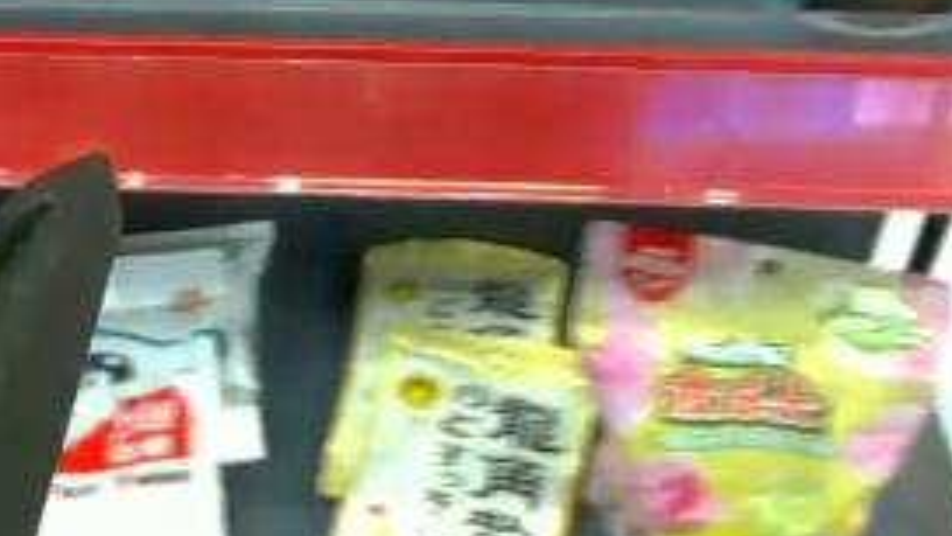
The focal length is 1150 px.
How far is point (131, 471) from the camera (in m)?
0.635
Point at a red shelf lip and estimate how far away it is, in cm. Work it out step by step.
Position in the image: (225, 113)
Edges: (378, 194), (381, 44)
Size in the image = √((381 − 378)² + (194 − 44)²) = 150 px
True size ≈ 4.1 cm
Distance from the camera = focal length × true size / size in the image = 1150 × 4.1 / 150 = 31.4 cm
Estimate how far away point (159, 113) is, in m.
0.300
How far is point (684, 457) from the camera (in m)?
0.573
